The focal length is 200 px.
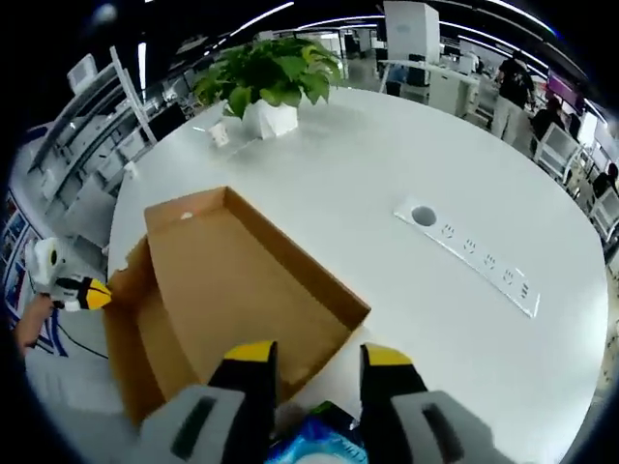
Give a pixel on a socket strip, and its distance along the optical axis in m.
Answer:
(484, 261), 0.225 m

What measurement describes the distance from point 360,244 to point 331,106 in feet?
1.888

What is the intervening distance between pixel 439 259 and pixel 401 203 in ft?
0.363

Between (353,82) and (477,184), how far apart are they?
4.834 m

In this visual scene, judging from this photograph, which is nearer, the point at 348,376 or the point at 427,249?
the point at 348,376

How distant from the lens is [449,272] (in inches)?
9.07

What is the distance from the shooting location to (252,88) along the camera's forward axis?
1.079 feet

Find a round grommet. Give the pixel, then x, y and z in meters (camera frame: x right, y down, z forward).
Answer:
(423, 216), at (0.162, -0.051, 0.284)

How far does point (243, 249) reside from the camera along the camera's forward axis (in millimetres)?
255

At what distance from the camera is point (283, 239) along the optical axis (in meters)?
0.234

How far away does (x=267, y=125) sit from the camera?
18.30 inches

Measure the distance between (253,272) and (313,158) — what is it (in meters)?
0.289

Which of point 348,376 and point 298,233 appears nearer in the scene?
point 348,376

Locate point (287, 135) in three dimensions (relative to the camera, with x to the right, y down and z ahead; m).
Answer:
(-0.082, -0.307, 0.489)

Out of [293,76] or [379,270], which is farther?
[293,76]

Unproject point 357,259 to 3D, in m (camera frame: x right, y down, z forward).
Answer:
(0.051, 0.014, 0.264)

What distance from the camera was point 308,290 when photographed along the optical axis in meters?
0.230

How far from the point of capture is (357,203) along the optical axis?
0.316 meters

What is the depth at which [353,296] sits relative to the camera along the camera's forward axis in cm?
18.6
